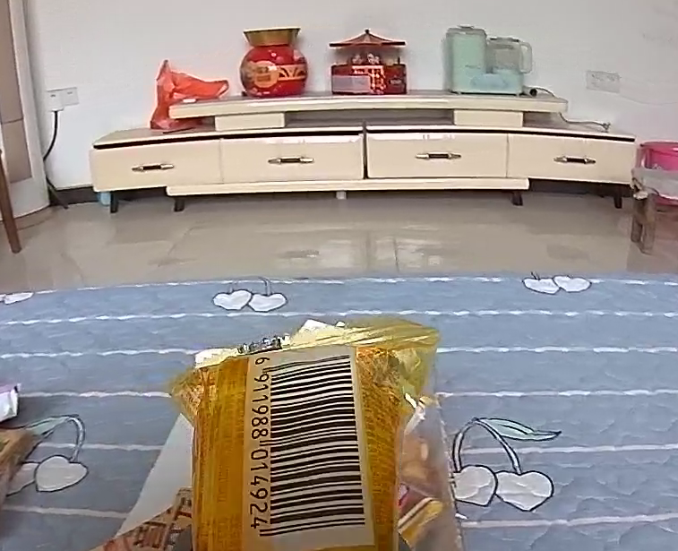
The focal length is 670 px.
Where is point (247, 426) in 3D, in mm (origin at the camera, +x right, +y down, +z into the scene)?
(-15, 25, 110)

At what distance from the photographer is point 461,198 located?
8.689 ft

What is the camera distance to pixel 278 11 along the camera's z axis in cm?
251.8

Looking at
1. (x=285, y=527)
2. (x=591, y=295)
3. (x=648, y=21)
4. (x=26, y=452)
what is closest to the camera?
(x=285, y=527)

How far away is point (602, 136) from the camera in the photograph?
245.6 cm

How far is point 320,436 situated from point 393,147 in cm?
245.3

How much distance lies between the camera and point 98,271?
6.756 ft

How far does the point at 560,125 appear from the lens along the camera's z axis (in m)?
2.534

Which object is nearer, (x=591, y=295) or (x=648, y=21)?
(x=591, y=295)

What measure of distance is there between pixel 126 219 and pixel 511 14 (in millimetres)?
1744

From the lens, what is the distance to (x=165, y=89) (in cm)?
261.0

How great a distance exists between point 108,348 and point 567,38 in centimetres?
250.4

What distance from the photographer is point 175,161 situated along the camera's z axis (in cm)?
254.0

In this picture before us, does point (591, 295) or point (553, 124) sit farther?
point (553, 124)

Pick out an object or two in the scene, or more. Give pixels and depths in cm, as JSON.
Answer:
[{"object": "yellow snack bag", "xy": [307, 477], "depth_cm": 10.3}]

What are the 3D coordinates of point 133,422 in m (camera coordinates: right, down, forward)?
(-0.134, 0.093, 0.414)

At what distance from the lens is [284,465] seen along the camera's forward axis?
0.344 ft

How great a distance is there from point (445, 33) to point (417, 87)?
251 millimetres
